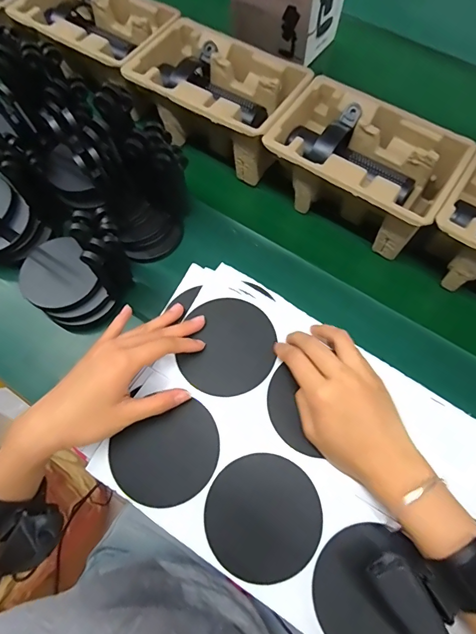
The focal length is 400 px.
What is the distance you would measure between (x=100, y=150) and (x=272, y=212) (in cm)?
27.8

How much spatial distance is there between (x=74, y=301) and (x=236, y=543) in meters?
0.326

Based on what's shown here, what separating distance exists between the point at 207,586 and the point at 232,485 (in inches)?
7.98

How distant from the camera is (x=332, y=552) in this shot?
0.314 meters

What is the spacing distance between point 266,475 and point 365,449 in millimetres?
91

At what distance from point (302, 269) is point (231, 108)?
0.756ft

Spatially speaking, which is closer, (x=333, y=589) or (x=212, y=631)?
(x=333, y=589)

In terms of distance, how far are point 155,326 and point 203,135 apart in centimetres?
36.3

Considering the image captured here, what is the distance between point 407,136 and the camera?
517 millimetres

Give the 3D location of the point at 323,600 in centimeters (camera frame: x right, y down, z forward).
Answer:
(6.5, 21.5, 30.2)

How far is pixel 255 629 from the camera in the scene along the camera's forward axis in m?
0.437

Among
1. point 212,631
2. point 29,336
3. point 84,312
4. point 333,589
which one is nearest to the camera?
point 333,589

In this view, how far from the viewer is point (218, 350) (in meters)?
0.379

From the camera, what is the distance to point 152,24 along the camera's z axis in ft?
1.964

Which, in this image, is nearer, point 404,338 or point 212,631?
point 212,631

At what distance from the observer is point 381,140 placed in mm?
531

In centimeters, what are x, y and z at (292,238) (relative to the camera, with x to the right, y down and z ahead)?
(8.2, -11.9, 60.2)

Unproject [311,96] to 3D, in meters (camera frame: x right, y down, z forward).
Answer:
(0.096, -0.290, 0.524)

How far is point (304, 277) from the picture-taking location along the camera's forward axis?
564mm

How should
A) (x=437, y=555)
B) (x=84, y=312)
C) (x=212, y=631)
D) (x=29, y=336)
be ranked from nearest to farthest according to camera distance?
(x=437, y=555) → (x=212, y=631) → (x=84, y=312) → (x=29, y=336)

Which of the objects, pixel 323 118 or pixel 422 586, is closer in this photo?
pixel 422 586

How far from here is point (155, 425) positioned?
358 millimetres

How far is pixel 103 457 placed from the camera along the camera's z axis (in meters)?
0.352
